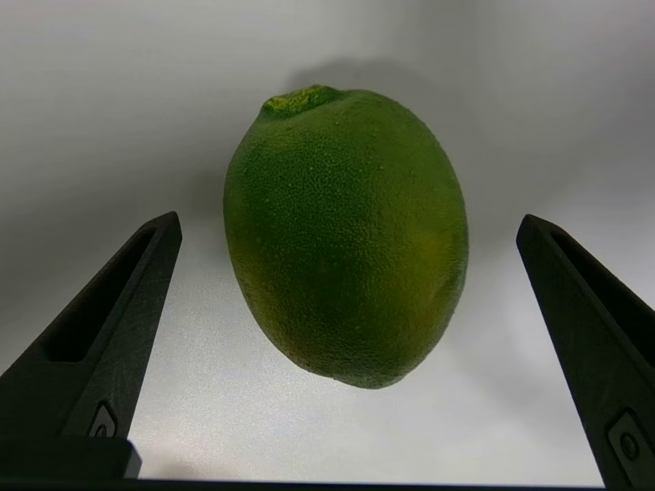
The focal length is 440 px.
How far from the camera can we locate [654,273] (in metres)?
0.19

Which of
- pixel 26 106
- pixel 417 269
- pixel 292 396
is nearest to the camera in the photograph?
pixel 417 269

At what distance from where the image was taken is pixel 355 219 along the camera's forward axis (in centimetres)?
9.1

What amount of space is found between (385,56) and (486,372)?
0.14 m

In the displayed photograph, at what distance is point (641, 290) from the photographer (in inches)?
7.63

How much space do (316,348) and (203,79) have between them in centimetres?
10.1

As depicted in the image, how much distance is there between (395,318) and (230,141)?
92 mm

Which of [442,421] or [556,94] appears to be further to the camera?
[442,421]

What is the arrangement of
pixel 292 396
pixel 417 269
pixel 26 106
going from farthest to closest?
pixel 292 396 > pixel 26 106 > pixel 417 269

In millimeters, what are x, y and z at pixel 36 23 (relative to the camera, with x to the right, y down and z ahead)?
(-94, -72, 138)

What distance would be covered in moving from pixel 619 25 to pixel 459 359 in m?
0.14

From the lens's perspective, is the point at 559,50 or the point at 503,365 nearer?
the point at 559,50

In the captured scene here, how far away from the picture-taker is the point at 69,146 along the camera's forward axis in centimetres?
14.8

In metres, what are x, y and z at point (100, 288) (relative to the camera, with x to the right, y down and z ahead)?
(-0.046, 0.009, 0.087)

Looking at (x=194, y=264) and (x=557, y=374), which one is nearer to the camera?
(x=194, y=264)

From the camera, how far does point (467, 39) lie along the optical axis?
157 millimetres

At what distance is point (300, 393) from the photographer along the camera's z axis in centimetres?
18.4

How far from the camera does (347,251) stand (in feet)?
0.30

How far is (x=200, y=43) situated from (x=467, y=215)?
0.12 meters

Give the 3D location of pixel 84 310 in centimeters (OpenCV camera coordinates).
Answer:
(-4.6, 1.2, 8.2)

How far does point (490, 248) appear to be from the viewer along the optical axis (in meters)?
0.18

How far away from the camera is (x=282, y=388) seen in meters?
0.18

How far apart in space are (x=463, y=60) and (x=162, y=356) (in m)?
0.16
